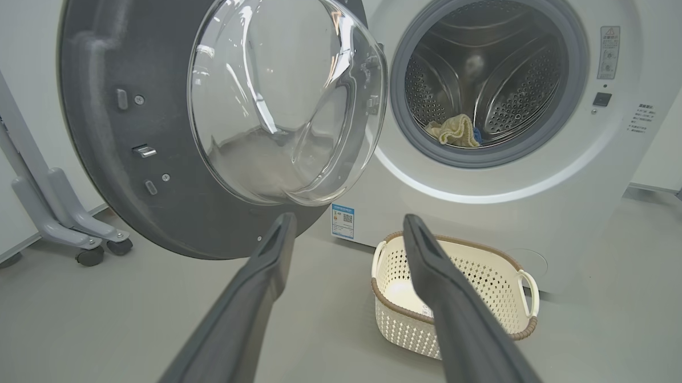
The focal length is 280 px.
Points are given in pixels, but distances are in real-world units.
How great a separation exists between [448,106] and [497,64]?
161 millimetres

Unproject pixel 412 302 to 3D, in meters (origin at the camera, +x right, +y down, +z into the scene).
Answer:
(0.171, 0.263, 0.660)

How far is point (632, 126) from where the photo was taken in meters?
0.422

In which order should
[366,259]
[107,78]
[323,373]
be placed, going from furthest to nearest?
[366,259] > [323,373] > [107,78]

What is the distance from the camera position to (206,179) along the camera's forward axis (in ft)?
1.024

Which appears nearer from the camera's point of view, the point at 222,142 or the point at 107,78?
the point at 107,78

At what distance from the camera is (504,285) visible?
1.922ft

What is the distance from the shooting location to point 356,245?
840 millimetres

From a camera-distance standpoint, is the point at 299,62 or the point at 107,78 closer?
the point at 107,78

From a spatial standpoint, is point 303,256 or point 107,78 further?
point 303,256

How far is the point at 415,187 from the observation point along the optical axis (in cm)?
64.2

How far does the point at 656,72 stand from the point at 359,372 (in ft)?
2.318

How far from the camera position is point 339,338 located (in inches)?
23.40

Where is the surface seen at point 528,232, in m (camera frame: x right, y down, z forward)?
(0.407, 0.090, 0.587)

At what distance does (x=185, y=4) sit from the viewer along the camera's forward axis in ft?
0.782

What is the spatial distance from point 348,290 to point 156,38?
24.64 inches

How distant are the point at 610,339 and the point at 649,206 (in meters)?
0.822

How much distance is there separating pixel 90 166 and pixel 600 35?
675 millimetres

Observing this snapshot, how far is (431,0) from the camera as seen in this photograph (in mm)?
457

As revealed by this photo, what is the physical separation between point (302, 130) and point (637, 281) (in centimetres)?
97.6

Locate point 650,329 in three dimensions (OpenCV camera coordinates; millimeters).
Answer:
(700, 315, 579)

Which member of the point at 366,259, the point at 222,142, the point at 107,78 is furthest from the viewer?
the point at 366,259

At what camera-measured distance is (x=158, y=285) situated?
71.9 cm
